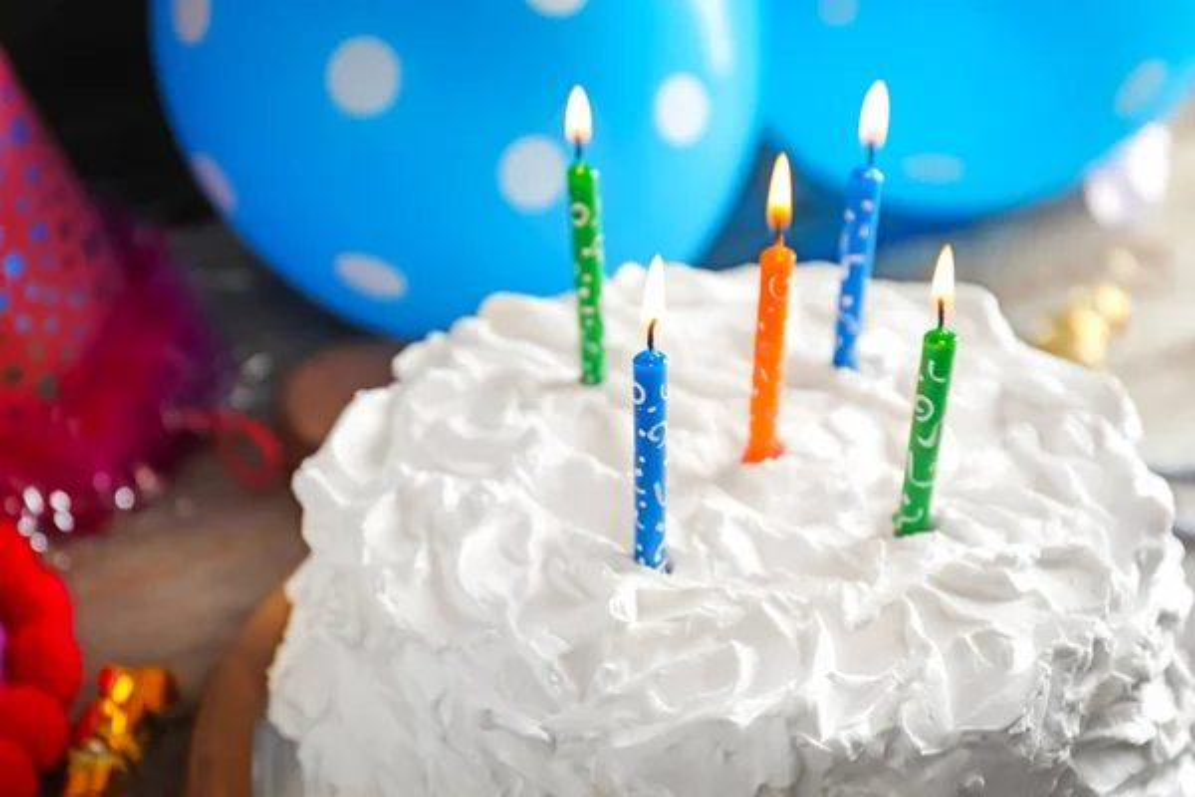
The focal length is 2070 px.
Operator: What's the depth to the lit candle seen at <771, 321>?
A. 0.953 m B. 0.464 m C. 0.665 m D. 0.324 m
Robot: B
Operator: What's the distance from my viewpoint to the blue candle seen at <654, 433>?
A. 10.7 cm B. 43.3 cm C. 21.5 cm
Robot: B
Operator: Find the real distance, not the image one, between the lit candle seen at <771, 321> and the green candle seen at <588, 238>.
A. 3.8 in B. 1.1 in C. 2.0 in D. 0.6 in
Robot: C
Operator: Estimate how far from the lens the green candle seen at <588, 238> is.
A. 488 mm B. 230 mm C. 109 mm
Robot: A
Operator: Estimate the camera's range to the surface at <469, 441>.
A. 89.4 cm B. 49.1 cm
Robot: B
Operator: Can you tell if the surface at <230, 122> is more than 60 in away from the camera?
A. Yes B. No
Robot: B
